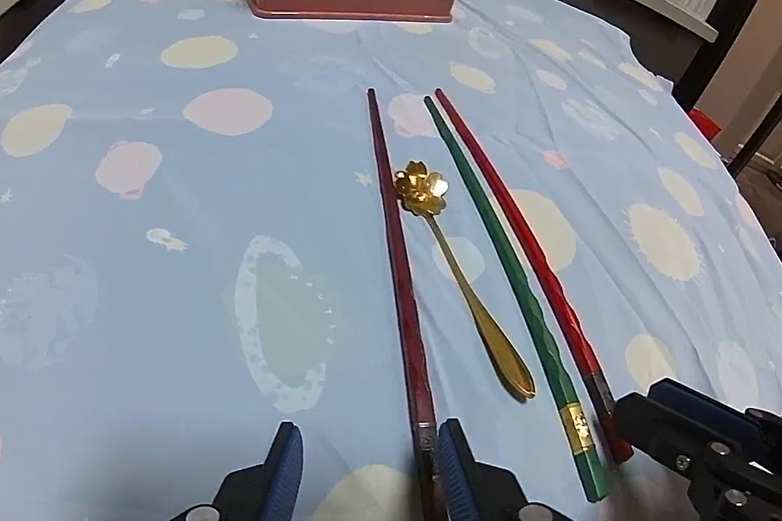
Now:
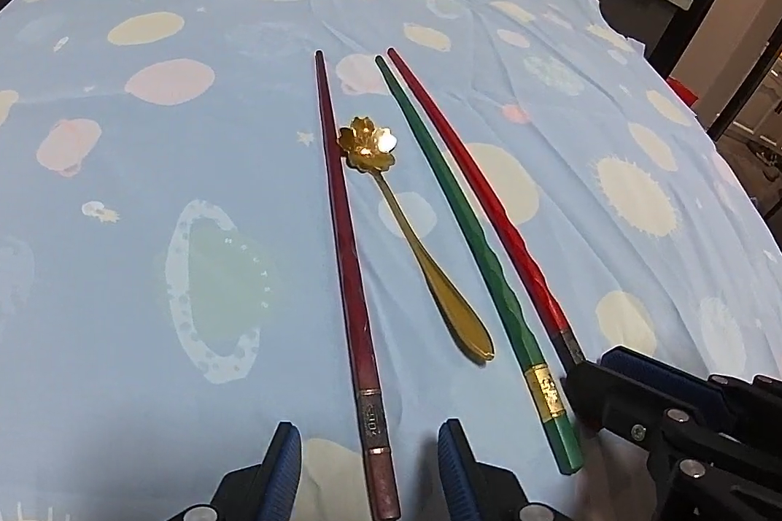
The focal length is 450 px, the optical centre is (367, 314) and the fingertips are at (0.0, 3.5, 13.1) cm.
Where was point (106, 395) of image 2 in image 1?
[177, 419]
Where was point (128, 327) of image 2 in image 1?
[199, 356]
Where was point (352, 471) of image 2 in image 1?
[408, 495]
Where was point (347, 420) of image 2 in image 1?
[404, 450]
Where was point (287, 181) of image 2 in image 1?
[347, 221]
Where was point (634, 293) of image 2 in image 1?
[659, 337]
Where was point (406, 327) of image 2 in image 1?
[458, 366]
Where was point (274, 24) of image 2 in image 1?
[327, 57]
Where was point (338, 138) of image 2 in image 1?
[394, 180]
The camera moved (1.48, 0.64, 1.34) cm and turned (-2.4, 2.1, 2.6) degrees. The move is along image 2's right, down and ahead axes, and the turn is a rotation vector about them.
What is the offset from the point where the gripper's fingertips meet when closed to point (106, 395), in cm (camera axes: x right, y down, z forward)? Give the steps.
Match in image 1: (177, 419)
Lens distortion: too large to triangulate
Depth ≈ 12.1 cm
Right of the camera ≈ -8.1 cm
Down from the camera ≈ 2.5 cm
From the fingertips = (right, down, depth) − fingertips = (-8.1, 2.5, 12.1) − (0.0, 3.5, 13.1) = (-8.1, -1.0, -1.0) cm
Between the fingers? no
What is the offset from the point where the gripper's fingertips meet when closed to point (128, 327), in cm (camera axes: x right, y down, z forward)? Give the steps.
Match in image 1: (199, 356)
Lens distortion: too large to triangulate
Depth ≈ 13.3 cm
Right of the camera ≈ -7.9 cm
Down from the camera ≈ 0.4 cm
From the fingertips = (right, down, depth) − fingertips = (-7.9, 0.4, 13.3) − (0.0, 3.5, 13.1) = (-7.9, -3.1, 0.2) cm
Between the fingers? no
